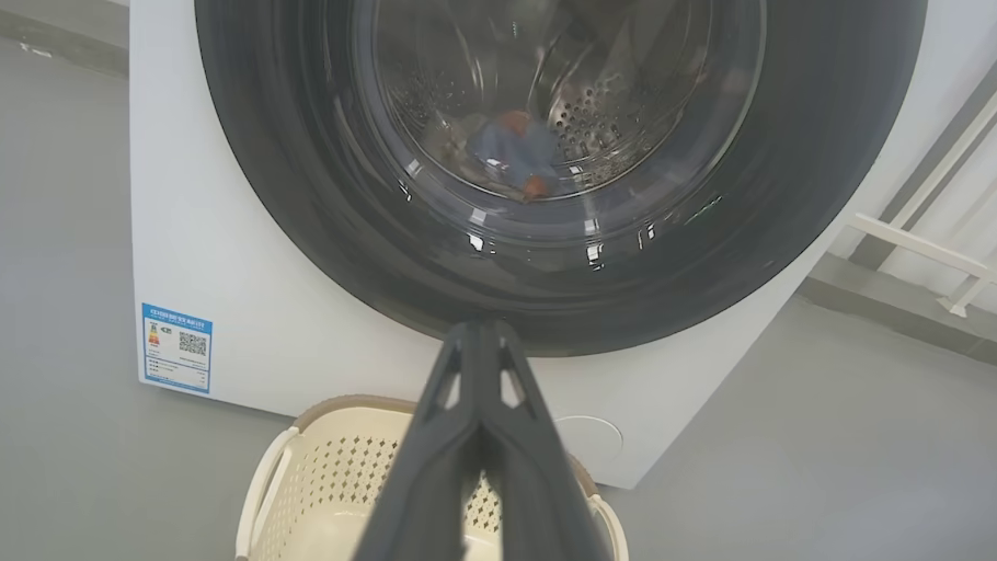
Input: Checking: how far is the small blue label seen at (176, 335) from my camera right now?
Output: 51.8cm.
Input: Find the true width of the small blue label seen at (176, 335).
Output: 6.9cm.
